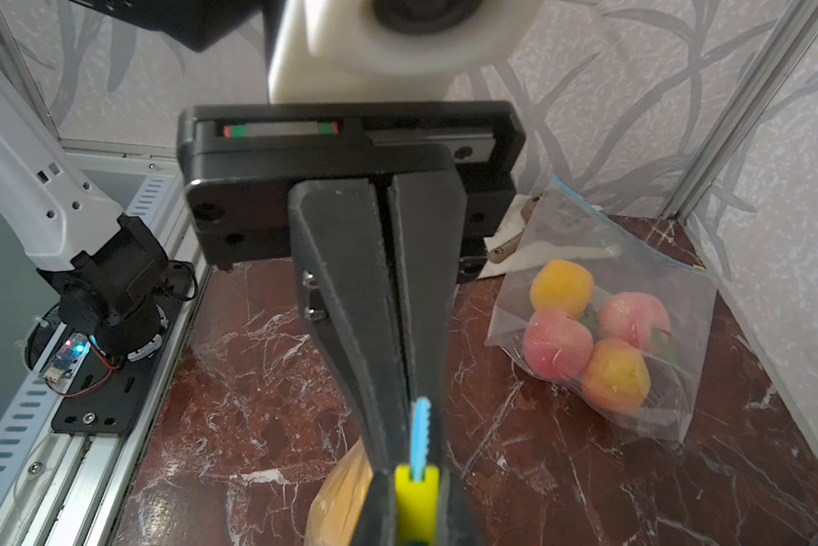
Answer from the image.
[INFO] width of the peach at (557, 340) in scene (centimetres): 6.8
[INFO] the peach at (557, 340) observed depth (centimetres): 47.5
